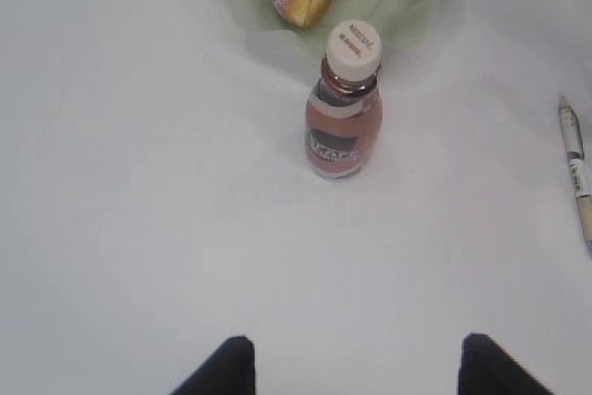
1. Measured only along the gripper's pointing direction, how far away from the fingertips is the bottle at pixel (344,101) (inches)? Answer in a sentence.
The along-axis distance from the fingertips to the bottle at pixel (344,101) works out to 10.2in.
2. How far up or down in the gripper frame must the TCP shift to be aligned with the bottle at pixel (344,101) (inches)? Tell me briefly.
Move the gripper 0.9in up.
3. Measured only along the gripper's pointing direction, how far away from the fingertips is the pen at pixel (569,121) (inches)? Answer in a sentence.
The along-axis distance from the fingertips to the pen at pixel (569,121) works out to 15.7in.
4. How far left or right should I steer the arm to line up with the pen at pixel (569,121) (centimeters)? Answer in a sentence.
The horizontal offset in the image from the tool tip to the pen at pixel (569,121) is 19.3cm to the right.
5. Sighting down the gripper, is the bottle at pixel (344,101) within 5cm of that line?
Yes
